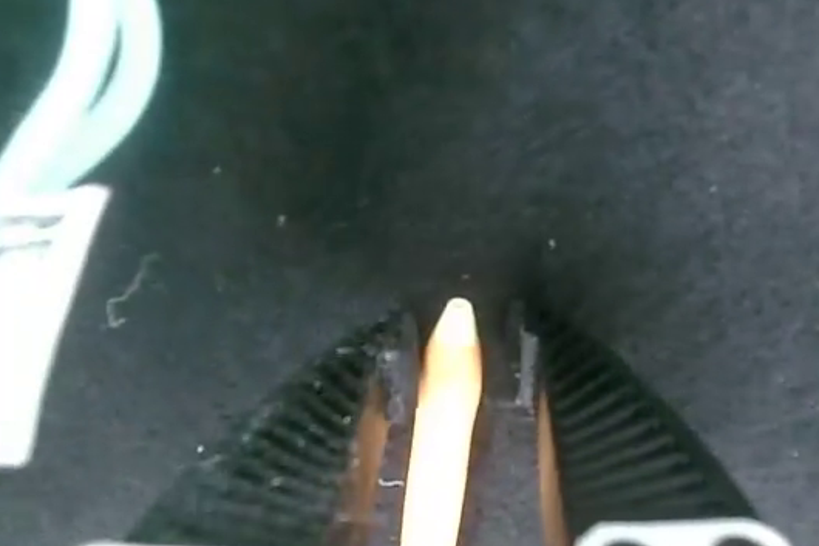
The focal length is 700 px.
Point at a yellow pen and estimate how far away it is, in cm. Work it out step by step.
Location: (434, 480)
Endpoints: (410, 455), (468, 463)
Size in the image = sqrt((468 - 410)**2 + (463 - 455)**2) = 59 px
True size ~ 1.1 cm
Distance from the camera = focal length * true size / size in the image = 700 * 1.1 / 59 = 13.1 cm
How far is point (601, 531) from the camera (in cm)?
8.1
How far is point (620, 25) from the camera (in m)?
0.095
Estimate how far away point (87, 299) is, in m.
0.125
